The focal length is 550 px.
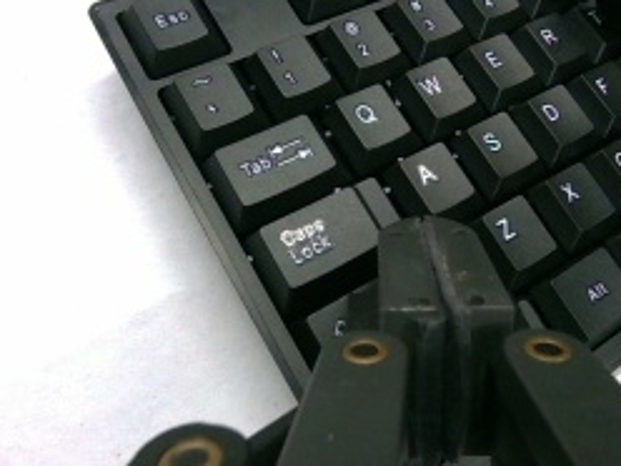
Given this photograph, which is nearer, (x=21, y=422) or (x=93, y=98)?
(x=21, y=422)

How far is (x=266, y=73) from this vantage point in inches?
4.79

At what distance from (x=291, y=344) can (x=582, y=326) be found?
0.06 meters

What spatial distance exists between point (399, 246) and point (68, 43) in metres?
0.11

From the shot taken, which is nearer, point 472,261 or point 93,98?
point 472,261

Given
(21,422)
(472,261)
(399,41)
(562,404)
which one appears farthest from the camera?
(399,41)

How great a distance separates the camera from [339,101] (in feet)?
0.39

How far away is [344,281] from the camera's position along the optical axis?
0.11 meters

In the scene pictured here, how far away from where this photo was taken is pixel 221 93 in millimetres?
119

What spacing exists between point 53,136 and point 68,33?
31mm

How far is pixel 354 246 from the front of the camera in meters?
0.11

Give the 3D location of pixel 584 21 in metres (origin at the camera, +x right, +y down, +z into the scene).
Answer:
(0.073, -0.057, 0.136)

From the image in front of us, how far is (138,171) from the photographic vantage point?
0.13 meters

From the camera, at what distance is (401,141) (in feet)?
0.39

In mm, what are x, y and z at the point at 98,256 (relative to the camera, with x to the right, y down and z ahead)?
(-46, 5, 125)

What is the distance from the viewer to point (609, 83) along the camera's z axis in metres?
0.13

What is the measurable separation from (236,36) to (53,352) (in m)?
0.08

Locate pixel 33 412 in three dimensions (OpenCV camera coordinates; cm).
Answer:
(-5.3, 3.5, 11.2)

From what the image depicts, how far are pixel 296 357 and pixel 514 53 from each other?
0.297ft

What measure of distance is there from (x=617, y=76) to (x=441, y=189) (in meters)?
0.06

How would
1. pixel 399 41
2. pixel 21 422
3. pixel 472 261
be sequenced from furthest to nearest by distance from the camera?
pixel 399 41 → pixel 21 422 → pixel 472 261

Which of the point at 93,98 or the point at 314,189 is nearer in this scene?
the point at 314,189

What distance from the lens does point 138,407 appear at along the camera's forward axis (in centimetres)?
11.4
